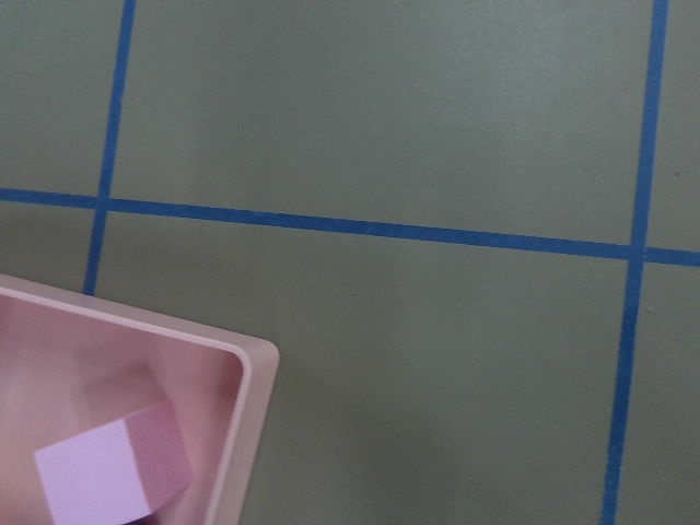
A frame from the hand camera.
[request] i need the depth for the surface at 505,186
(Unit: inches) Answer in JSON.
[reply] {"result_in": 14.1}
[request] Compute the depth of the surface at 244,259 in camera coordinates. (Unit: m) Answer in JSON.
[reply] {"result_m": 0.377}
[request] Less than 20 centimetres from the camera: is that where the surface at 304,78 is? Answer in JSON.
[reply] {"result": false}
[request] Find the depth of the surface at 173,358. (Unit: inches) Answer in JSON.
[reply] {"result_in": 14.8}
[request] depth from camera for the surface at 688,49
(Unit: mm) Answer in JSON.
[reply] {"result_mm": 351}
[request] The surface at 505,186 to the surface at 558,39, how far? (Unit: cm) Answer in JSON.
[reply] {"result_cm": 11.2}
